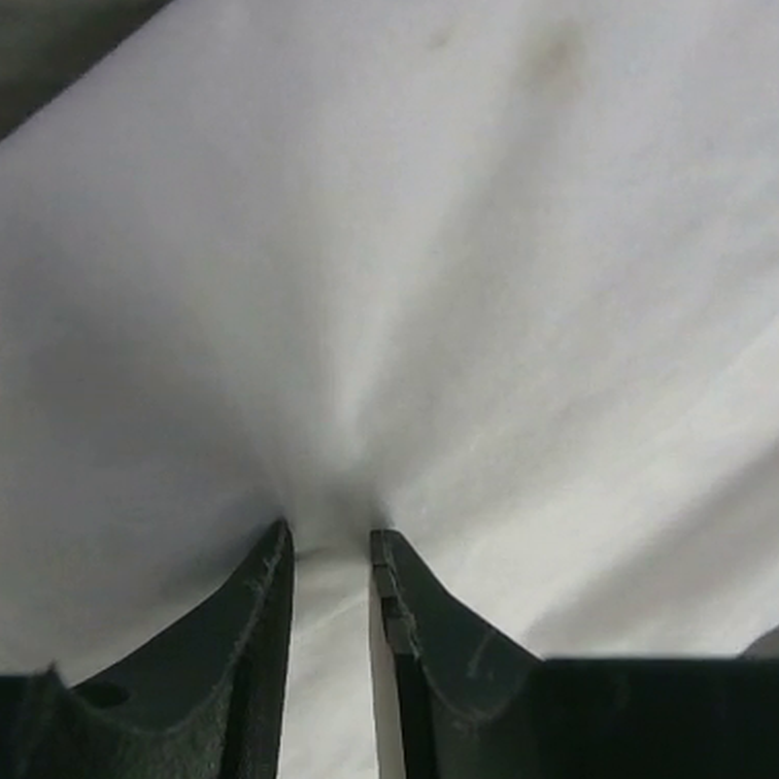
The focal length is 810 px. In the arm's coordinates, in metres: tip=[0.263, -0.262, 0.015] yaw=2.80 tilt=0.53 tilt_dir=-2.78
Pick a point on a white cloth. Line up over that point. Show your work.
White cloth: pixel (580, 264)
Where the gripper would land: (326, 534)
Error right in the image ≈ 0.046 m
Error up in the image ≈ 0.048 m
Image right, in the arm's axes = (cos(yaw), sin(yaw)) = (cos(2.80), sin(2.80)) = (-0.942, 0.335)
Image up, in the arm's axes = (-sin(yaw), cos(yaw)) = (-0.335, -0.942)
Move = error right × image right + error up × image up = 0.046 × (-0.942, 0.335) + 0.048 × (-0.335, -0.942) = (-0.059, -0.030) m
Goal = tip + move = (0.263, -0.262) + (-0.059, -0.030) = (0.204, -0.292) m
Length of the move = √((-0.059)² + (-0.030)²) = 0.066 m
Lined up before moving (within 0.02 m)? 0.066 ≥ 0.02, so no
